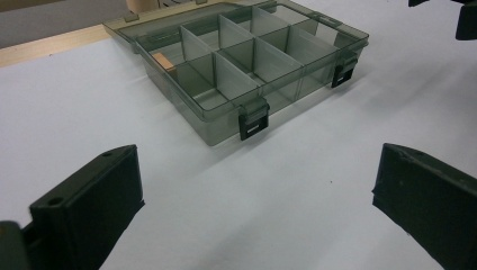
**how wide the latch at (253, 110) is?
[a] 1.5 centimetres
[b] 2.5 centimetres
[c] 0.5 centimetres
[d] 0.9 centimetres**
b

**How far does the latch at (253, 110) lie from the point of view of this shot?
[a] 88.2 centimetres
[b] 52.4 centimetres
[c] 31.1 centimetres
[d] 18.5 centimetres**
d

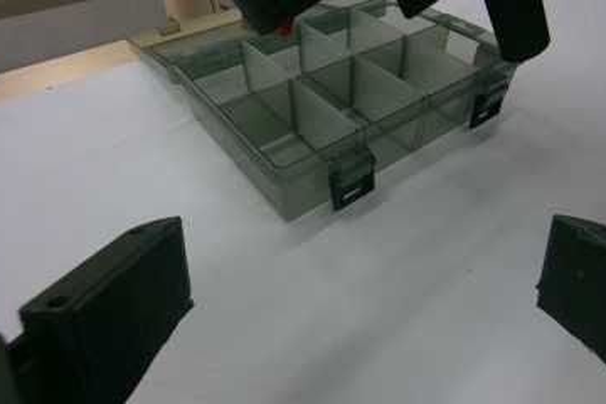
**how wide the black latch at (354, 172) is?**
2.5 centimetres

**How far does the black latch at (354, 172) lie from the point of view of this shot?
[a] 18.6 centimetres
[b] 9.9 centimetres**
a

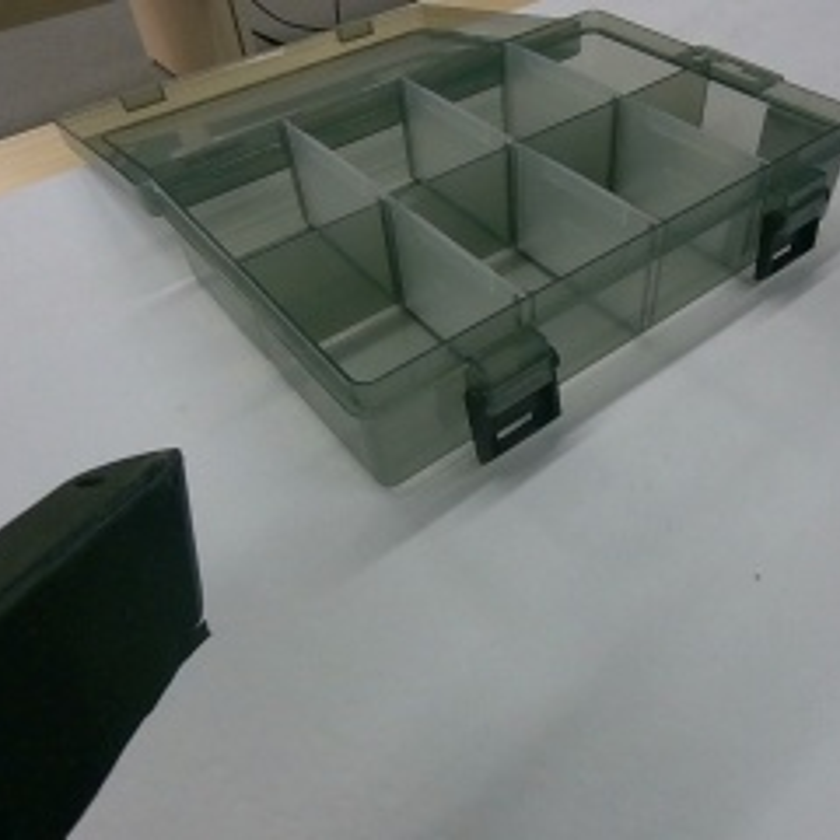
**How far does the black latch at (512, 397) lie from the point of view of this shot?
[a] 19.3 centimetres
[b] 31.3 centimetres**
a

